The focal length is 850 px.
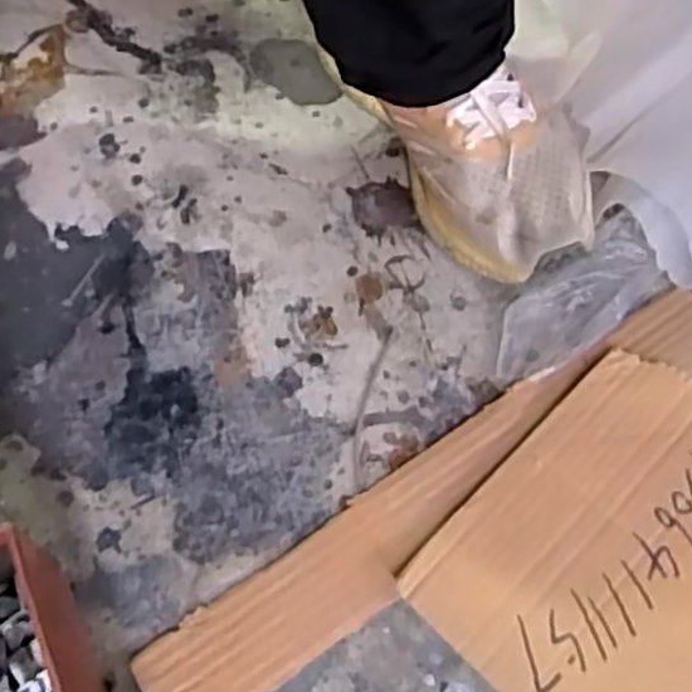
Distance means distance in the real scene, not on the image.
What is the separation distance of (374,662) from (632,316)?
262mm

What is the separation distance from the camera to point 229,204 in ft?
1.998

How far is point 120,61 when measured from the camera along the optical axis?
27.26 inches

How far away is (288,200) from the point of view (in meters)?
0.607

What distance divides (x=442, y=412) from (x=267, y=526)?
0.123m

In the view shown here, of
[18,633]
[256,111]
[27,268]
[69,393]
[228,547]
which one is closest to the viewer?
[18,633]

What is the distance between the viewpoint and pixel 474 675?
436mm

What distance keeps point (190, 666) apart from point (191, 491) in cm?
9.8

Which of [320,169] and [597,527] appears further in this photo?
[320,169]

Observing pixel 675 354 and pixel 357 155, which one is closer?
pixel 675 354

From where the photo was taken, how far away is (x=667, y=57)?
543 mm

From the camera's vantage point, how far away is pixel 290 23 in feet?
2.312

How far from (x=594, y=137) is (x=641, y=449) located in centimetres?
21.6

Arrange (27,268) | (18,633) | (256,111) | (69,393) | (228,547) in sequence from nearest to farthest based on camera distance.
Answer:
(18,633) → (228,547) → (69,393) → (27,268) → (256,111)

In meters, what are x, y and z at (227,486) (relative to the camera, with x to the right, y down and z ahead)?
(-0.069, 0.082, 0.499)

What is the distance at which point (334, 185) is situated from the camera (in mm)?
609

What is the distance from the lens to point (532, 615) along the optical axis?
43.9 cm

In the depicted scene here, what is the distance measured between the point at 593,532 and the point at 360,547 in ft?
0.416

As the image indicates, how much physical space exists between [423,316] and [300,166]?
159mm

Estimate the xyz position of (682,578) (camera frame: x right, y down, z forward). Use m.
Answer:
(0.179, 0.123, 0.448)

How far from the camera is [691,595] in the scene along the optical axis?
0.444 metres

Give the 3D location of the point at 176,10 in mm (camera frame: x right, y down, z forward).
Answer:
(-145, -288, 723)

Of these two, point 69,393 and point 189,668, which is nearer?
point 189,668
